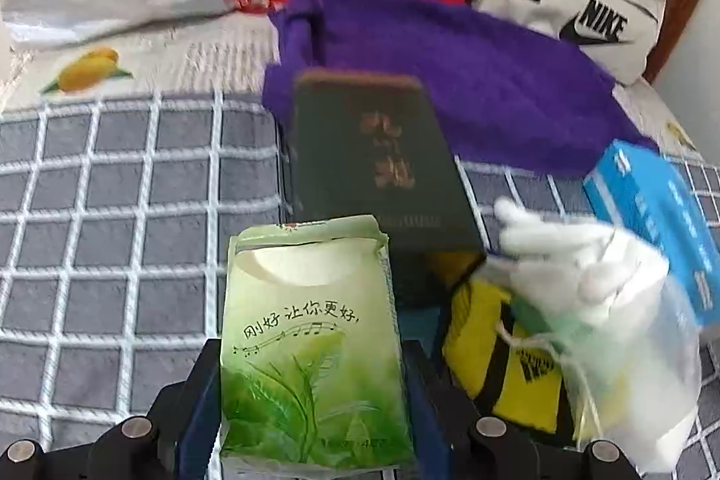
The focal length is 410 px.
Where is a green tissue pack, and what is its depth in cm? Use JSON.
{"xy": [309, 349], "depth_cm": 10.5}
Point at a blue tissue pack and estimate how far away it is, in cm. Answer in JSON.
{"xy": [635, 189], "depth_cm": 21.9}
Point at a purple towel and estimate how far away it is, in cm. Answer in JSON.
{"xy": [518, 97], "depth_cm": 32.7}
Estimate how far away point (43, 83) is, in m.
0.284
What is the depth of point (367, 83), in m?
0.211
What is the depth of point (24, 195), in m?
0.216
